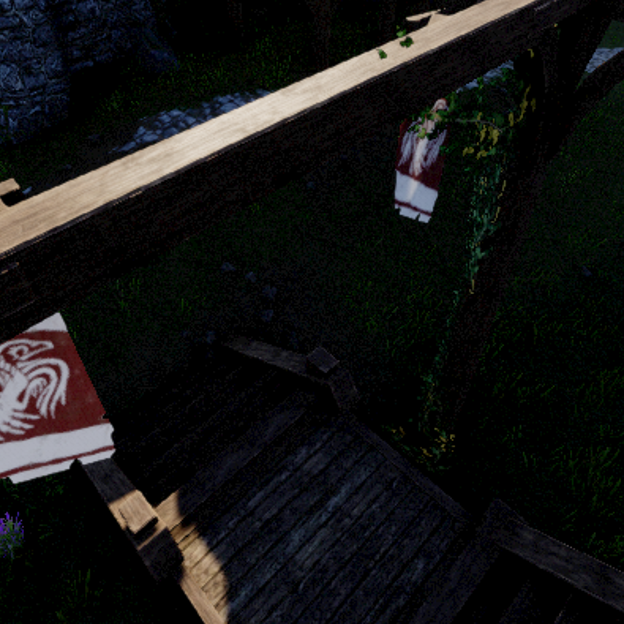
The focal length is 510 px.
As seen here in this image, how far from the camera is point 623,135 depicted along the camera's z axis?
52.8ft

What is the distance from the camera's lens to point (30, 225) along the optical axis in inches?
62.2

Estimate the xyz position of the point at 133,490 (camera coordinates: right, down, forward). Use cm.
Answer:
(-230, 222, 650)

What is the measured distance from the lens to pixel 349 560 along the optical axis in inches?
244

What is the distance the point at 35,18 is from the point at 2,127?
3172 millimetres

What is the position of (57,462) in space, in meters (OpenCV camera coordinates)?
(-1.62, 0.93, 3.16)

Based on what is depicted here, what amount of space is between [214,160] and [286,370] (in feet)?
20.0

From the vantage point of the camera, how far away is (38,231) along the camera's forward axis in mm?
1558

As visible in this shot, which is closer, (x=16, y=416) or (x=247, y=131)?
(x=247, y=131)

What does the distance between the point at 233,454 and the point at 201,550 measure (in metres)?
1.16

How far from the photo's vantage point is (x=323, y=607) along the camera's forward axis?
19.3 feet

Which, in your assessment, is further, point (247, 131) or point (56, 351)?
point (56, 351)

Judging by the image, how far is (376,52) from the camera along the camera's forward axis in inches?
102

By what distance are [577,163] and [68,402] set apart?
1554cm

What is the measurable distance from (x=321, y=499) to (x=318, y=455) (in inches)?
22.0

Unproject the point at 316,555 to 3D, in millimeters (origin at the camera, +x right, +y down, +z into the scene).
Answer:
(-10, 2711, 6199)

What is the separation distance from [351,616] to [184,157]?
18.1 feet

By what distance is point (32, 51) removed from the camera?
12.1m

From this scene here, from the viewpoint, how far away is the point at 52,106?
13.0 meters

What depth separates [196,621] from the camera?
7101mm
